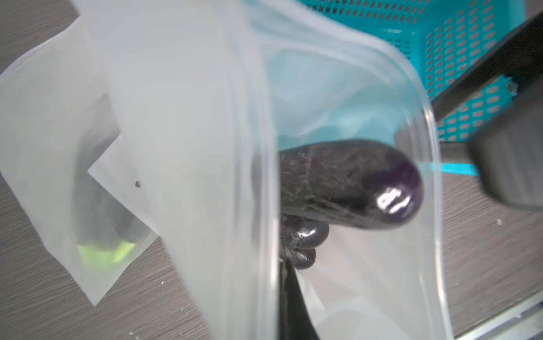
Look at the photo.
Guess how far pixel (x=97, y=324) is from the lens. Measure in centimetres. 24.9 centimetres
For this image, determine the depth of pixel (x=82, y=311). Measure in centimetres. 25.1 centimetres
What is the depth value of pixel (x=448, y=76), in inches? 10.1 inches
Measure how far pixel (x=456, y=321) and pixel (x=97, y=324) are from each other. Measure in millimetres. 480 millimetres
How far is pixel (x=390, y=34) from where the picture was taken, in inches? 12.1 inches
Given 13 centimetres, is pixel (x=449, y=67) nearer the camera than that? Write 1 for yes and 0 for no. 0
